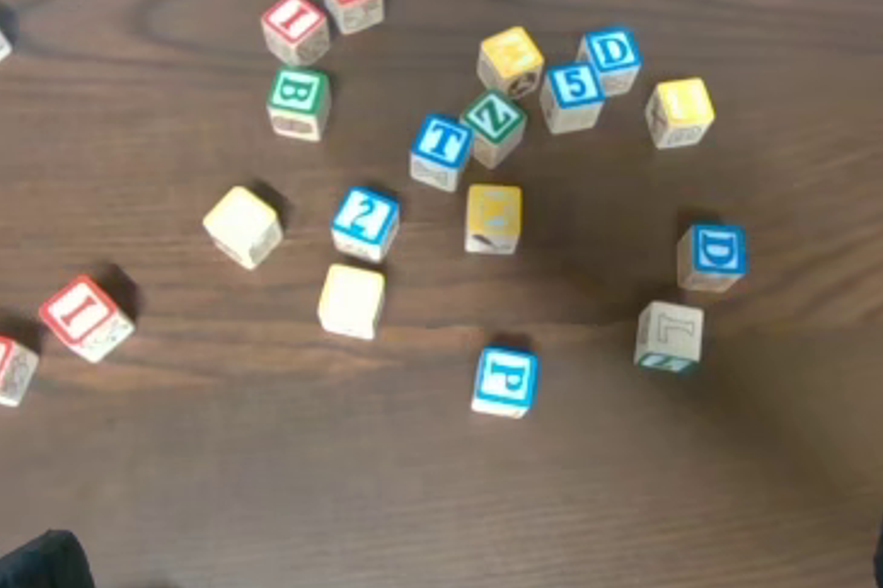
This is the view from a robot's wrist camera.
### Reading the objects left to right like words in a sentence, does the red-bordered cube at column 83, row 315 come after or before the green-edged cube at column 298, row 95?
before

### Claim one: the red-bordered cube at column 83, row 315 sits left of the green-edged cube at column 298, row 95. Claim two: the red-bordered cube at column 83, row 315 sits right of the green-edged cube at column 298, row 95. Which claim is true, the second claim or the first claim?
the first claim

